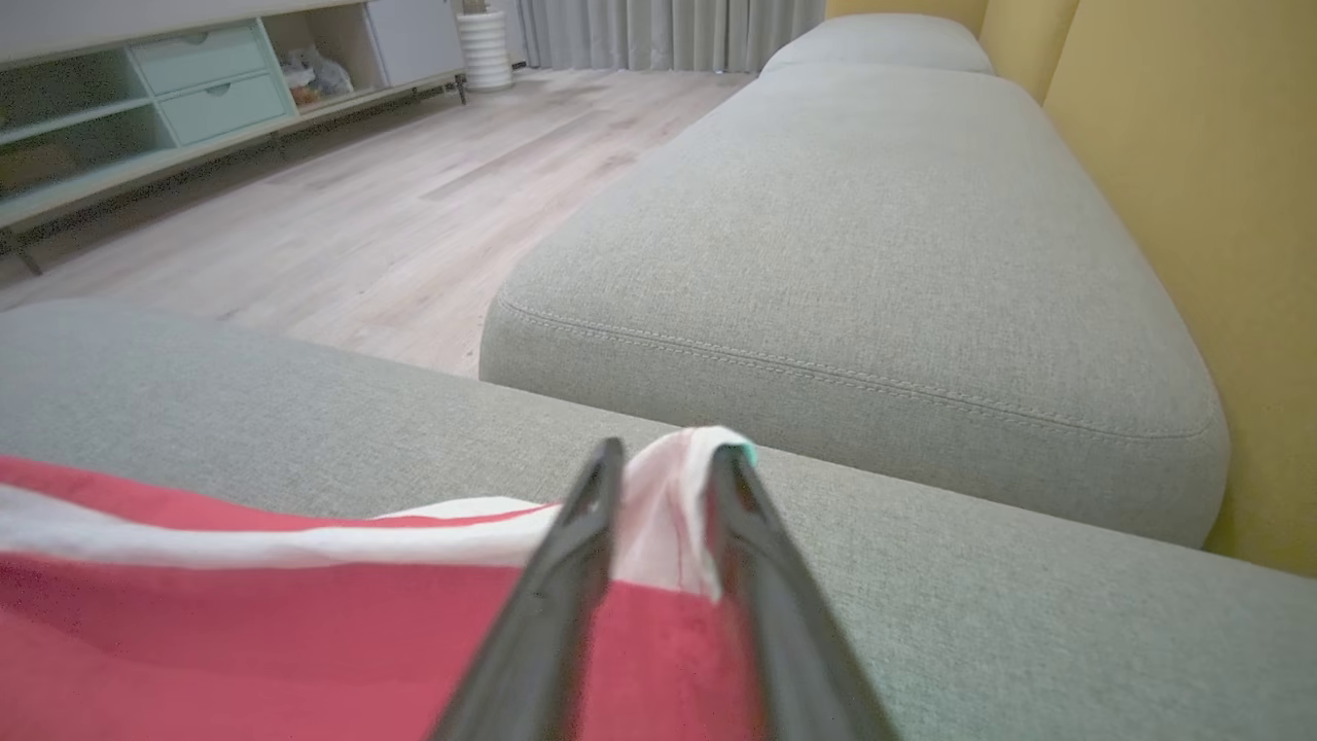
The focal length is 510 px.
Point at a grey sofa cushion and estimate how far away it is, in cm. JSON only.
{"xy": [852, 281], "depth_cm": 37.4}
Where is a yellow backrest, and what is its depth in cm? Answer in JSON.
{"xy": [1181, 94], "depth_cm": 48.8}
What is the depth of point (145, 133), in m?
1.546
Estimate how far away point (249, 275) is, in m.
1.232
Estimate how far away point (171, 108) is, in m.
1.496
